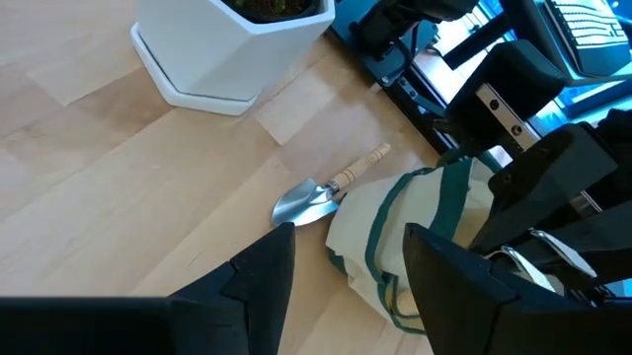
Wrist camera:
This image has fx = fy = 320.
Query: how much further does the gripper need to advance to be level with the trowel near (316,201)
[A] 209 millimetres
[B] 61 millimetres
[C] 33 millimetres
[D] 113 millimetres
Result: A
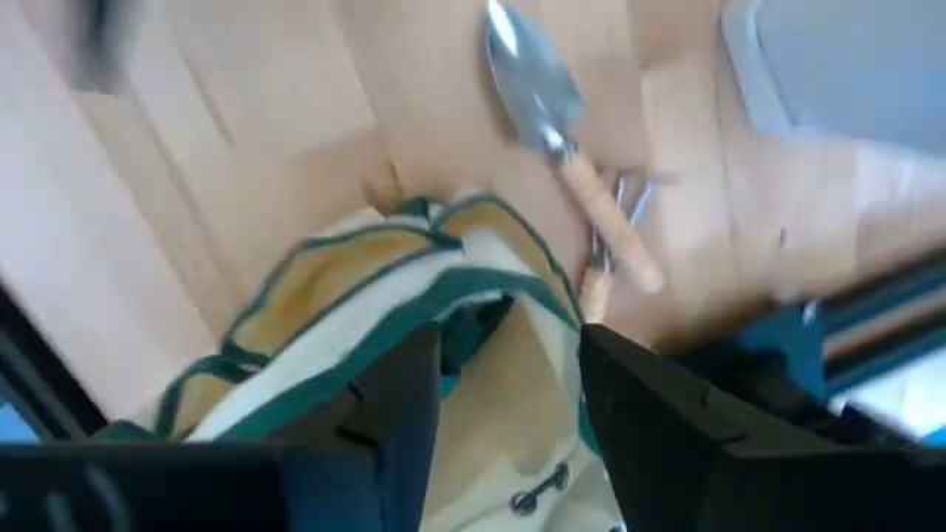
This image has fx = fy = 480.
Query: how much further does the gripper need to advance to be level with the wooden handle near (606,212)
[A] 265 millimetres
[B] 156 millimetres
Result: B
